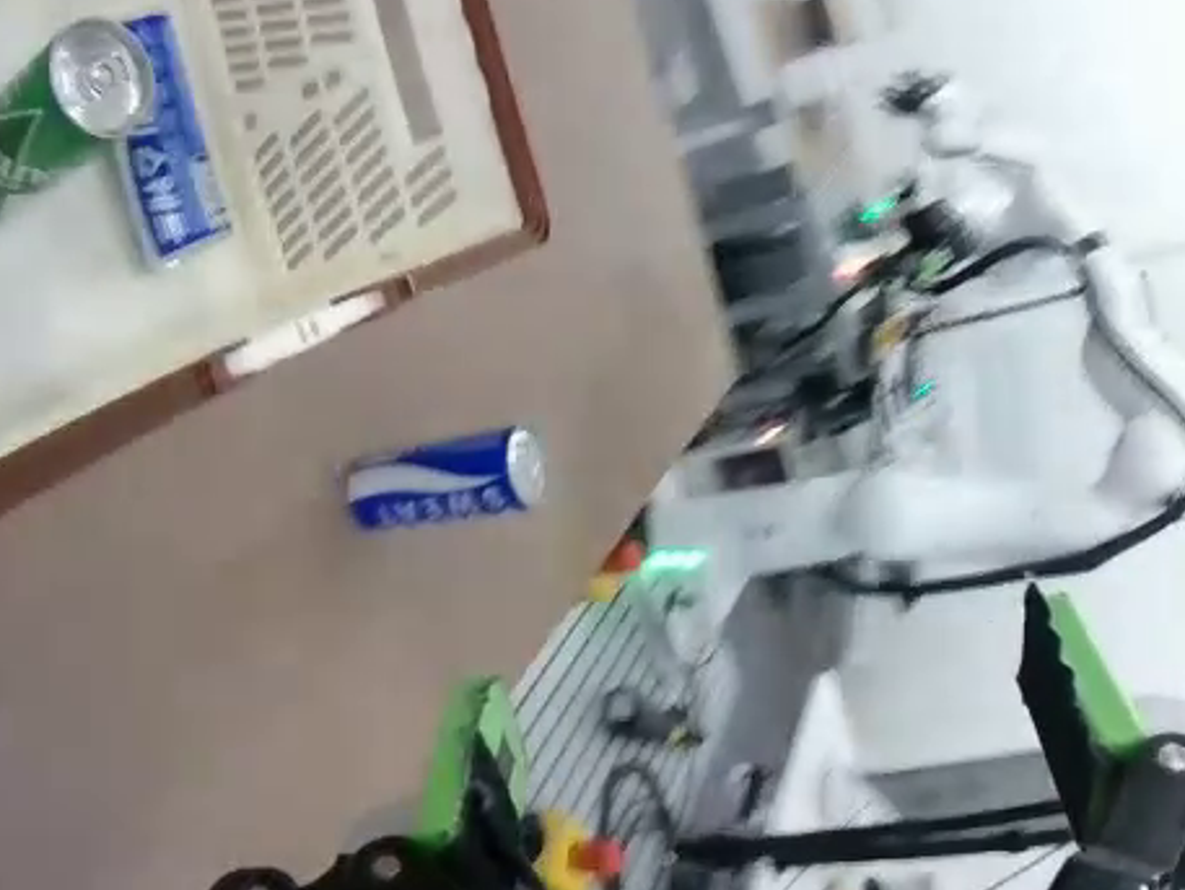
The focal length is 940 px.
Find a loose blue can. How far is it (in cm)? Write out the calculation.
Position in the image: (442, 478)
Endpoints: (438, 441), (451, 520)
Span in pixels = sqrt((451 - 438)^2 + (520 - 441)^2) = 80 px
Real span ≈ 4.9 cm
Depth = focal length * real span / span in pixels = 940 * 4.9 / 80 = 57.6 cm
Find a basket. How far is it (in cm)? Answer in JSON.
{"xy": [364, 63], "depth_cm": 47.4}
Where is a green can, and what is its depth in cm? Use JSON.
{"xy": [37, 120], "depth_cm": 28.0}
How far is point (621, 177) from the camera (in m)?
1.056
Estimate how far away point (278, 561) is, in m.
0.511
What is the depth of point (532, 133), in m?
0.878
